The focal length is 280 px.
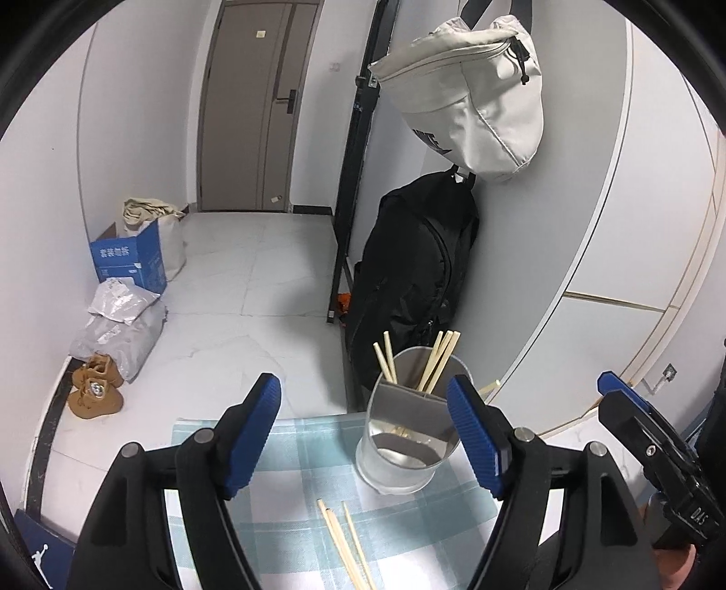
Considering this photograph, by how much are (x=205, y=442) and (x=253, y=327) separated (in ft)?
3.635

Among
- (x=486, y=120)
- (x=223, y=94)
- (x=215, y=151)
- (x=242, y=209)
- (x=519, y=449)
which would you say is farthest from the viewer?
(x=242, y=209)

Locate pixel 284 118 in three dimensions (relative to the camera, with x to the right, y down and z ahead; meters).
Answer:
(-0.603, -1.491, 1.733)

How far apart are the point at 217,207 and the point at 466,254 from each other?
7.558 feet

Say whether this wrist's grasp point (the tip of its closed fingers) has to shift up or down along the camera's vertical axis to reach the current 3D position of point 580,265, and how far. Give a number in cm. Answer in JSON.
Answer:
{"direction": "up", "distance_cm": 9.3}

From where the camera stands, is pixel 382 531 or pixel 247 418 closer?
pixel 247 418

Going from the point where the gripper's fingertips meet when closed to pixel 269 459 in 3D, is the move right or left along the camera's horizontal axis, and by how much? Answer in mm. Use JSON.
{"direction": "left", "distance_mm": 126}

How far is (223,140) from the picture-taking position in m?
1.723

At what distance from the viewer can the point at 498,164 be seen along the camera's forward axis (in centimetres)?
29.0

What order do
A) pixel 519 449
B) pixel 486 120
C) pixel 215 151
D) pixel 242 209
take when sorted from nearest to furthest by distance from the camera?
pixel 519 449, pixel 486 120, pixel 215 151, pixel 242 209

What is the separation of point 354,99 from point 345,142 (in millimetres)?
378

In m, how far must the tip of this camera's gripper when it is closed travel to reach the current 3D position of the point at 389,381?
0.177

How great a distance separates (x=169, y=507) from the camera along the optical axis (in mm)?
221

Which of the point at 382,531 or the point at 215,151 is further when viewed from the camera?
the point at 215,151

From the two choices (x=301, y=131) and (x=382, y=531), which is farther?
(x=301, y=131)

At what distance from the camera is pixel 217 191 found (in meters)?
1.973

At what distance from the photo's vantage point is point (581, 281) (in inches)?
11.77

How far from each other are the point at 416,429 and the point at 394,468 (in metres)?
0.054

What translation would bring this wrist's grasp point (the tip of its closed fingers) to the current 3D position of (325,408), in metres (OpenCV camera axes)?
(-0.119, 0.282, 0.730)

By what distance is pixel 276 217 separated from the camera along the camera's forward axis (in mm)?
2108

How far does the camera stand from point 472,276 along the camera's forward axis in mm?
475

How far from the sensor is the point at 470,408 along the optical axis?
3.51 inches

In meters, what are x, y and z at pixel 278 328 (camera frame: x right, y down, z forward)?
(-0.348, 0.075, 1.119)

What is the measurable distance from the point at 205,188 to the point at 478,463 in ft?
8.325

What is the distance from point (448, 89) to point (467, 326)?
0.394 meters

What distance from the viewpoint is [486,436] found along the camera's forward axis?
7.4cm

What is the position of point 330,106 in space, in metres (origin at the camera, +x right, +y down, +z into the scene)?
(-0.252, -1.582, 1.743)
